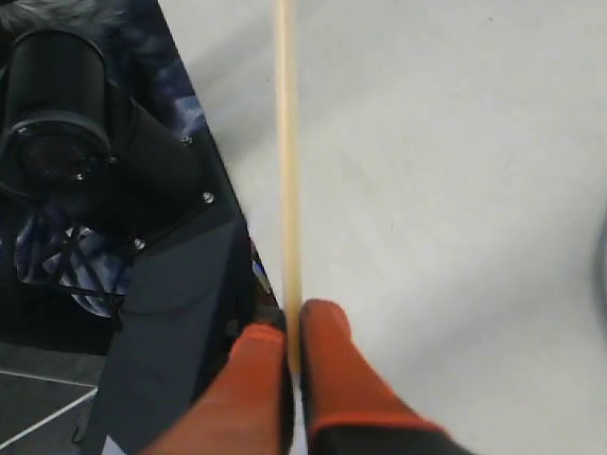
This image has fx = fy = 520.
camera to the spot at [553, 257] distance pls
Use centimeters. The spot at [553, 257] sits about 30.5 cm away.
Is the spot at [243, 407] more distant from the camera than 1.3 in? Yep.
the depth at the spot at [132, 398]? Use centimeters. Looks like 39.0 cm.
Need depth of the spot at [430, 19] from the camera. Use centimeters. It's about 41.6 cm away.
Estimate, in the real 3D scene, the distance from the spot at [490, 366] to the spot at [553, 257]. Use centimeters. The distance is about 7.3 cm.
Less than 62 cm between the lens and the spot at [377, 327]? Yep.
